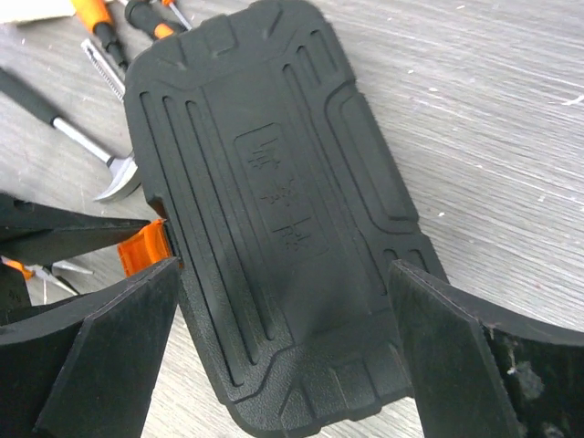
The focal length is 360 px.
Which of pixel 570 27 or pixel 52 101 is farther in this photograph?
pixel 52 101

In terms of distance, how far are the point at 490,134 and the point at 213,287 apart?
21.1 cm

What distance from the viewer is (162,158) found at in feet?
0.667

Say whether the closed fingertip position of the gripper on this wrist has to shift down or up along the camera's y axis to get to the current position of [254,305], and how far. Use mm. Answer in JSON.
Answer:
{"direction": "down", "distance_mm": 25}

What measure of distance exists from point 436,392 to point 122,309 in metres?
0.092

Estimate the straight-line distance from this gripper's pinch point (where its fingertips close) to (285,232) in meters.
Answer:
0.046

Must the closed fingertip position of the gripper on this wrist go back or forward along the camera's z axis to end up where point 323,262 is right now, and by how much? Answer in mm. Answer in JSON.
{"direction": "forward", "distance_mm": 40}

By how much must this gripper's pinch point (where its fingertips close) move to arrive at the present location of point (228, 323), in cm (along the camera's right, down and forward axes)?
(-2.8, 3.4, 3.6)

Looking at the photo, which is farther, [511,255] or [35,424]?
[511,255]

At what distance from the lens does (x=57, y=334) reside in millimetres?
72

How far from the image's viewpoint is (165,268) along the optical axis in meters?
0.135

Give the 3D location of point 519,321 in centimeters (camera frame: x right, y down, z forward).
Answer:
(5.3, 2.3, 8.1)

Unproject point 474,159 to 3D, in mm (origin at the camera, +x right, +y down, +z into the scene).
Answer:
(130, -44, 246)

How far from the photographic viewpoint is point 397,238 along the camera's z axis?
0.192m

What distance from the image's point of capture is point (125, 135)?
12.60 inches

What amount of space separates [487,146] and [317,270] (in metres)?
0.155

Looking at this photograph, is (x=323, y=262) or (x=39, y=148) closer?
(x=323, y=262)

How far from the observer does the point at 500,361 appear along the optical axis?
71mm

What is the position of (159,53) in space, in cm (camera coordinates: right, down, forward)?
(-7.8, -10.4, 21.7)

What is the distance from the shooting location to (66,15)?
0.351 metres

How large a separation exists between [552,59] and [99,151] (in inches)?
14.00

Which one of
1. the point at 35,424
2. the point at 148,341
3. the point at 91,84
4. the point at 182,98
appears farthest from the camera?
the point at 91,84

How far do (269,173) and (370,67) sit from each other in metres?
0.137

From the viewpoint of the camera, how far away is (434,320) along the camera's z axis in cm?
10.3

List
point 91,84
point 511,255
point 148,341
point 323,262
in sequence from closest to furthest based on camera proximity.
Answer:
point 148,341 < point 323,262 < point 511,255 < point 91,84

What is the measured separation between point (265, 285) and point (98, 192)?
0.708 feet

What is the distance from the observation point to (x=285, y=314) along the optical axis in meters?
0.185
